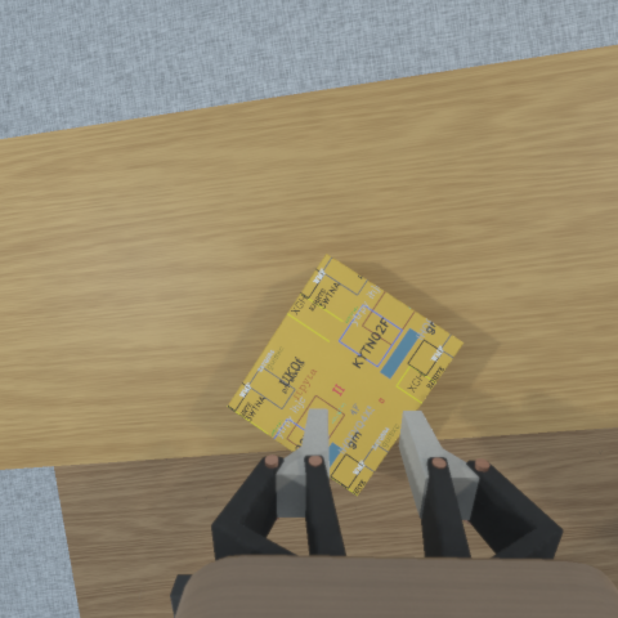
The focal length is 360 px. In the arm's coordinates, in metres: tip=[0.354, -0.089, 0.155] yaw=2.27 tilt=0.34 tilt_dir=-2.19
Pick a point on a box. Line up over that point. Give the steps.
Box: pixel (345, 370)
Spot straight below the gripper: (360, 390)
Error right in the picture ≈ -0.010 m
Error up in the picture ≈ 0.012 m
Picture right, in the arm's axes = (cos(yaw), sin(yaw)) = (cos(2.27), sin(2.27)) = (-0.644, 0.765)
Picture up, in the arm's axes = (-sin(yaw), cos(yaw)) = (-0.765, -0.644)
Move = error right × picture right + error up × picture up = -0.010 × (-0.644, 0.765) + 0.012 × (-0.765, -0.644) = (-0.003, -0.015) m
Target = tip + move = (0.354, -0.089) + (-0.003, -0.015) = (0.351, -0.104) m
Length of the move = √((-0.003)² + (-0.015)²) = 0.015 m
Lined up already (within 0.02 m)? 0.015 < 0.02, so yes
